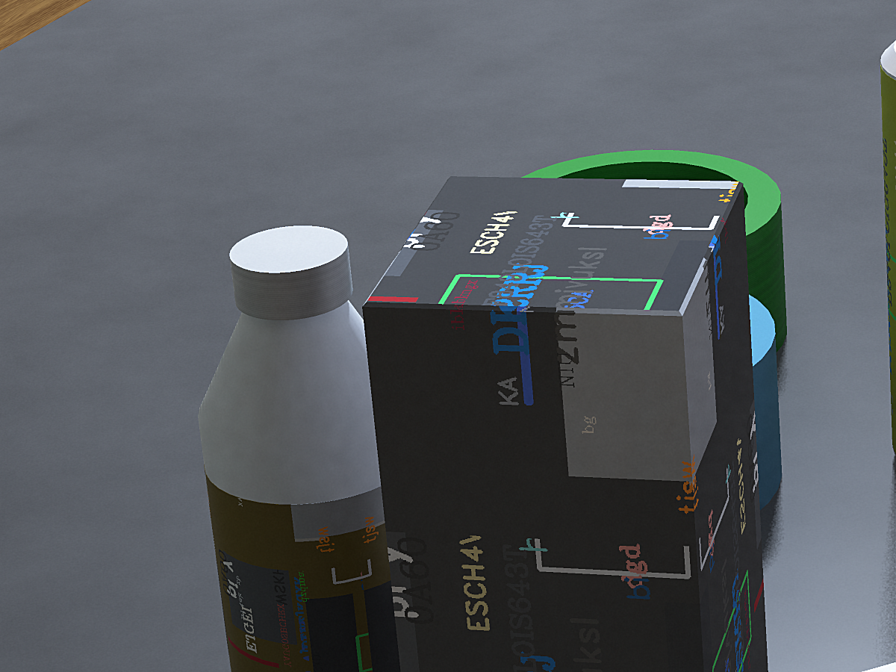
Operator: Measure the straight-line distance from point 157,0 to the bottle seen at 297,466. (in metres)
Robot: 0.694 m
Operator: how far is point 252,497 from point 201,492 in real life
(in metres)
Robot: 0.199 m
Operator: Which is the far one, point 224,265 or point 269,644?
Robot: Point 224,265
Operator: Depth of the bottle seen at 297,466 from the viewer (metres)?
Robot: 0.804 m
